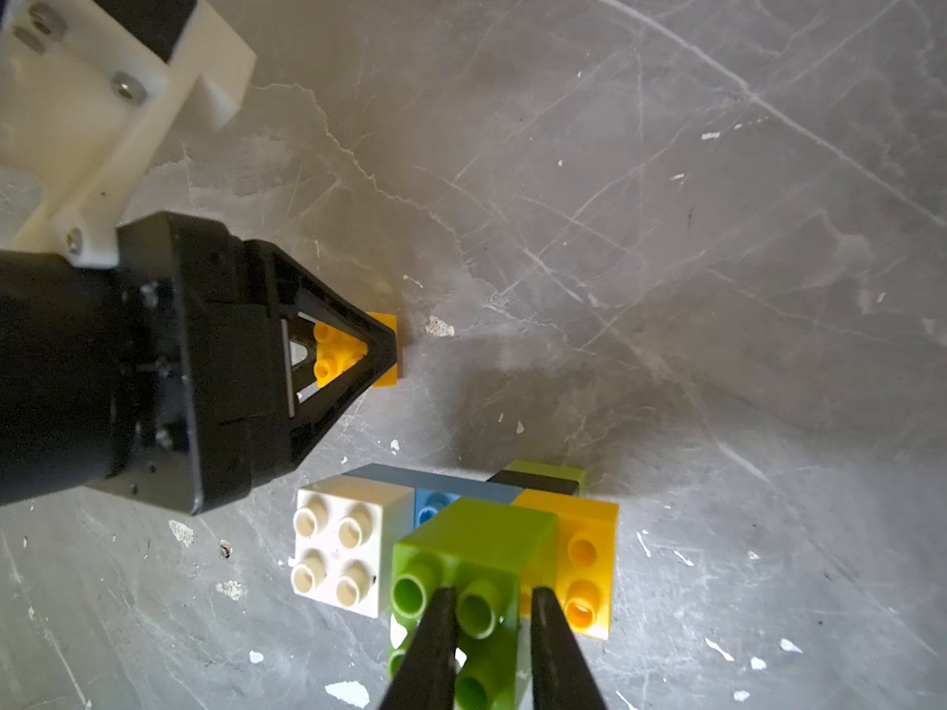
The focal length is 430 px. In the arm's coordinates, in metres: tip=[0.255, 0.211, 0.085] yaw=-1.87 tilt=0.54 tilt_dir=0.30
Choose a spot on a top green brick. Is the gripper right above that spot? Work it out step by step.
Top green brick: at (477, 544)
Going straight down, the gripper lands at: (492, 609)
Offset right in the picture ≈ -0.003 m
Offset up in the picture ≈ 0.015 m
Picture right, in the arm's axes = (cos(yaw), sin(yaw)) = (cos(-1.87), sin(-1.87)) = (-0.295, -0.956)
Picture up, in the arm's axes = (-sin(yaw), cos(yaw)) = (0.956, -0.295)
Move = offset right × picture right + offset up × picture up = -0.003 × (-0.295, -0.956) + 0.015 × (0.956, -0.295) = (0.015, -0.002) m
Target = tip + move = (0.255, 0.211) + (0.015, -0.002) = (0.270, 0.209) m
Length of the move = √(0.015² + (-0.002)²) = 0.015 m
Lined up (within 0.02 m)? 0.015 < 0.02, so yes
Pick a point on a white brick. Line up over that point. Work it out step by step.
White brick: at (346, 551)
Going straight down, the gripper lands at: (492, 609)
Offset right in the picture ≈ -0.049 m
Offset up in the picture ≈ 0.000 m
Picture right, in the arm's axes = (cos(yaw), sin(yaw)) = (cos(-1.87), sin(-1.87)) = (-0.295, -0.956)
Picture up, in the arm's axes = (-sin(yaw), cos(yaw)) = (0.956, -0.295)
Move = offset right × picture right + offset up × picture up = -0.049 × (-0.295, -0.956) + 0.000 × (0.956, -0.295) = (0.014, 0.047) m
Target = tip + move = (0.255, 0.211) + (0.014, 0.047) = (0.269, 0.258) m
Length of the move = √(0.014² + 0.047²) = 0.049 m
Lined up already (within 0.02 m)? 0.049 ≥ 0.02, so no
